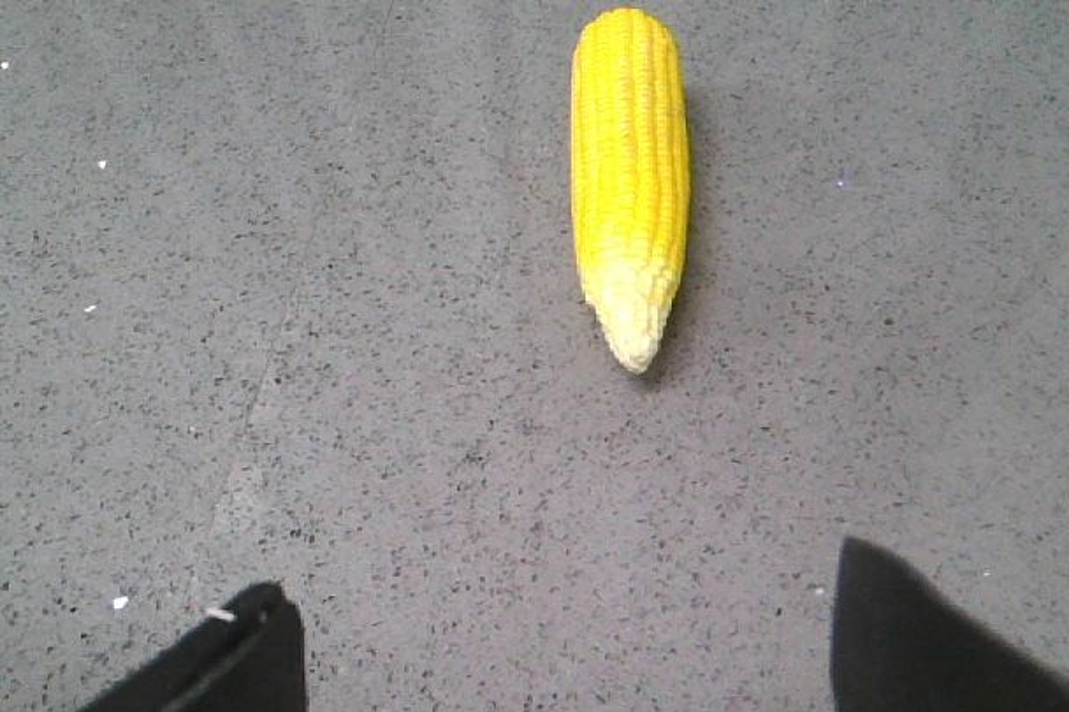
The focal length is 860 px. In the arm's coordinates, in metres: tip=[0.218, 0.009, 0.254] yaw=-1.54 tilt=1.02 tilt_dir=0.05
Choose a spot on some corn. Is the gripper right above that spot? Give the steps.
Corn: at (630, 171)
Where the gripper would land: below the image
Gap right in the image ≈ 0.020 m
Gap up in the image ≈ 0.221 m
Image right, in the arm's axes = (cos(yaw), sin(yaw)) = (cos(-1.54), sin(-1.54)) = (0.031, -1.000)
Image up, in the arm's axes = (-sin(yaw), cos(yaw)) = (1.000, 0.031)
Move = gap right · image right + gap up · image up = 0.020 · (0.031, -1.000) + 0.221 · (1.000, 0.031) = (0.222, -0.013) m
Goal = tip + move = (0.218, 0.009) + (0.222, -0.013) = (0.440, -0.004) m
Length of the move = √(0.222² + (-0.013)²) = 0.222 m
Lined up (within 0.02 m)? 0.222 ≥ 0.02, so no
